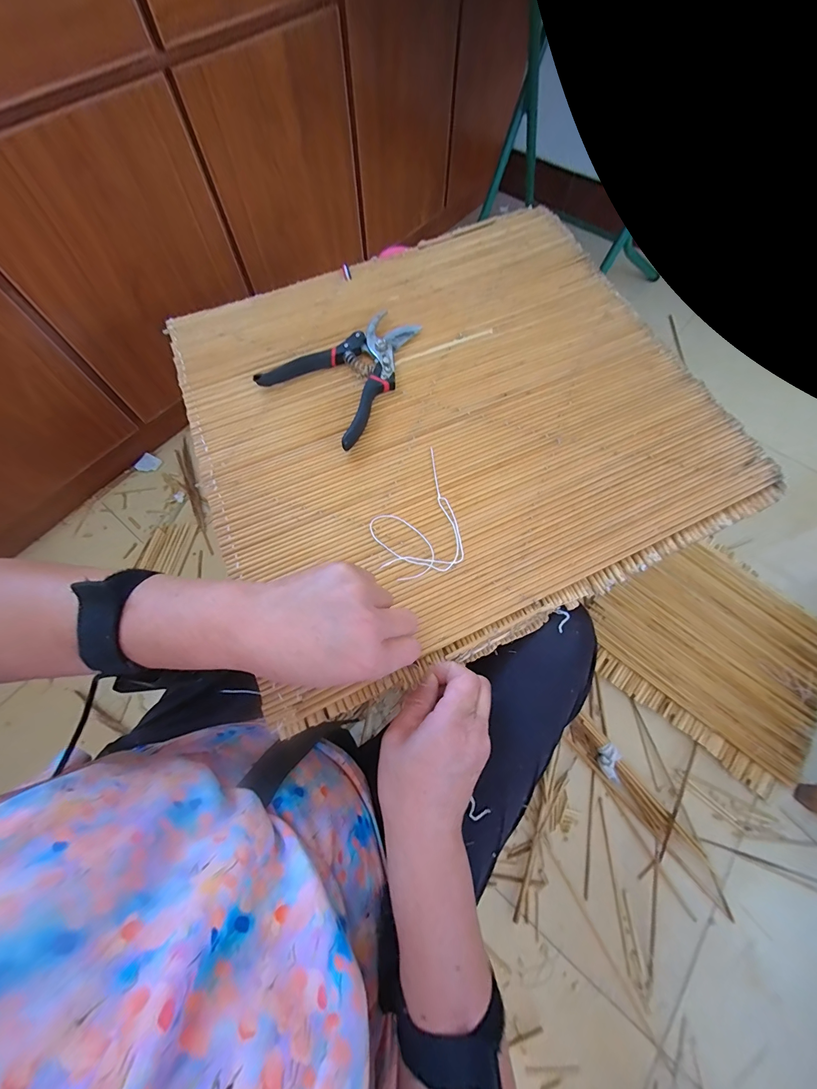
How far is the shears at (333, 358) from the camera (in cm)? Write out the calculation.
Opposite edges: (419, 332), (345, 432)
Actual span across the line of sight ~ 14.2 cm
Apparent span = sqrt((419 - 345)**2 + (432 - 332)**2) = 124 px
Focal length ~ 370 px
Depth = focal length * actual span / apparent span = 370 * 14.2 / 124 = 42.4 cm
